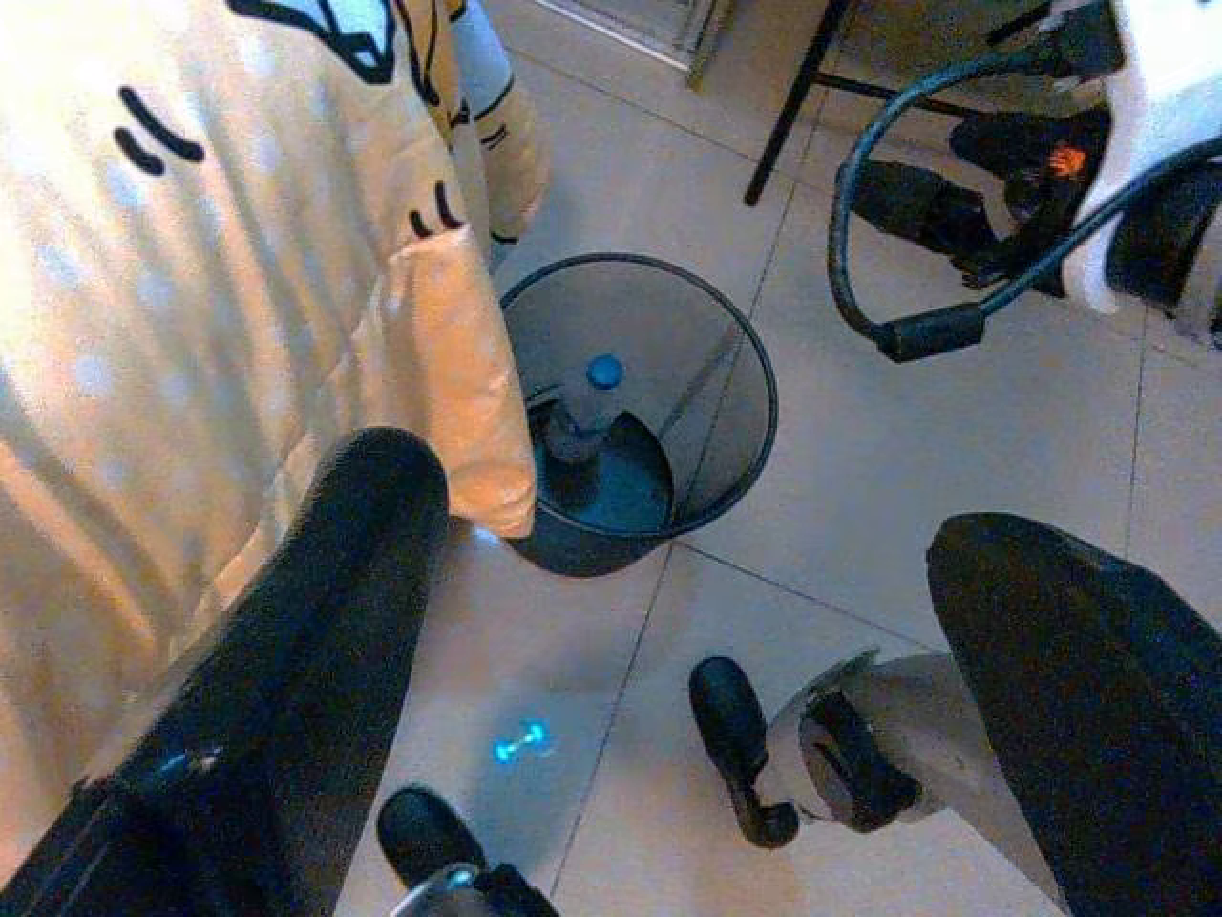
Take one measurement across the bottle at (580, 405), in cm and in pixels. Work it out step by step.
True size ≈ 5.4 cm
Edges: (559, 393), (612, 423)
Size in pixels = √((612 - 559)² + (423 - 393)²) = 61 px
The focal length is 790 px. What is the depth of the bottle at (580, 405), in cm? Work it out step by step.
Depth = focal length · true size / size in pixels = 790 · 5.4 / 61 = 69.9 cm
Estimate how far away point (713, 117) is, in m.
1.002
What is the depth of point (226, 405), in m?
0.242
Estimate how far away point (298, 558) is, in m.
0.073
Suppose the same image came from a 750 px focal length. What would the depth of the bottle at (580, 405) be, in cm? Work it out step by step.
Depth = focal length · true size / size in pixels = 750 · 5.4 / 61 = 66.4 cm
